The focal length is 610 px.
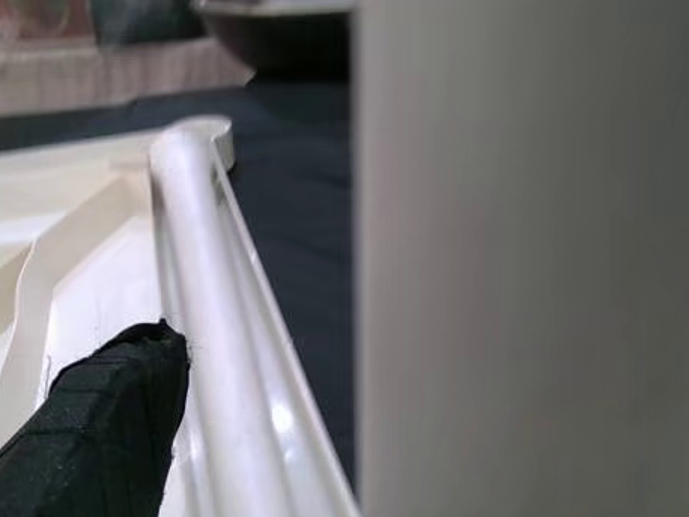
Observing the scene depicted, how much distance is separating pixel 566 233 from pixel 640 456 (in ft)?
0.07

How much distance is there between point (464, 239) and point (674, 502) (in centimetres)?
3.1

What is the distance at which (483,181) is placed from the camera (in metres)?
0.05

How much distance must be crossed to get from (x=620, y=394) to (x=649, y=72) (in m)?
0.03

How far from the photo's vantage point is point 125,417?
2.96 inches

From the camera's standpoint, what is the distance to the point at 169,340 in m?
0.10

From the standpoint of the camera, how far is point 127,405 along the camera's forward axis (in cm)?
7.6

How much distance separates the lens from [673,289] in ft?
0.16

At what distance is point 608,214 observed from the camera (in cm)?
4.9

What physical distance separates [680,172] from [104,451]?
0.213ft

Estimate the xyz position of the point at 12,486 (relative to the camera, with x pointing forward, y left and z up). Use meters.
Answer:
(0.061, 0.034, -0.024)

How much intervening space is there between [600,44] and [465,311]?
0.085 feet

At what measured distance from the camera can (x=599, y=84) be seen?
0.05 meters

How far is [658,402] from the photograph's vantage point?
5.3cm

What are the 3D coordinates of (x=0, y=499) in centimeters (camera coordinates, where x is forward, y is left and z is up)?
(6.0, 3.5, -2.4)

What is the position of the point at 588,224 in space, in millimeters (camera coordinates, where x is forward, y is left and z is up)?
(49, -19, 3)

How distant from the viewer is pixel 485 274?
0.187 feet
